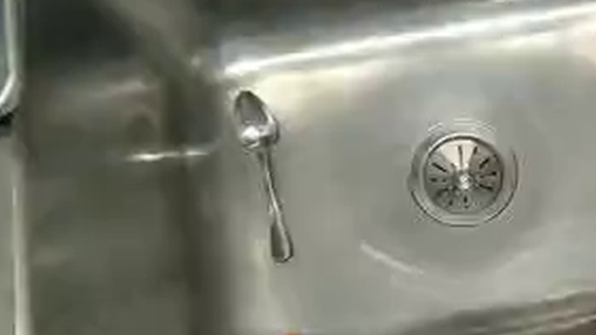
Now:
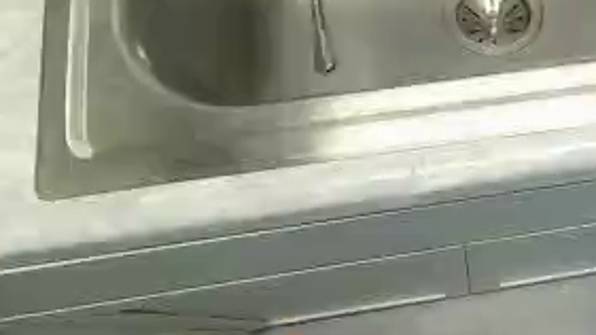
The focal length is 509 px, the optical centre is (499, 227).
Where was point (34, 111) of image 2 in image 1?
out of view
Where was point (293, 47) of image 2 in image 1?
[246, 235]
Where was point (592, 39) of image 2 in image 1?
[571, 203]
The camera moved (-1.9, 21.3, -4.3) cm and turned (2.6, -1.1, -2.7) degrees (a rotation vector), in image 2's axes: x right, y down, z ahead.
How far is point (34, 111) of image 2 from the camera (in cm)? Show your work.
Match in image 1: out of view, so can't triangulate
Estimated depth: about 30.8 cm
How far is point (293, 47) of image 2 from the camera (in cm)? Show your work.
Match in image 1: (246, 235)
Lens distortion: small
With the camera's turn undone = (246, 235) rotated by (-2.6, 1.1, 2.7) degrees = (257, 246)
Parallax in y = 246 - 47 = 199 px
Pixels from centre = 246 - 227 = 19 px
Depth = (focal length * move down - pixels from centre * move ahead) / parallax = (509 * 21.3 - 19 * (-4.3)) / 199 = (10841.7 - (-81.7)) / 199 = 10923.4 / 199 = 54.9 cm
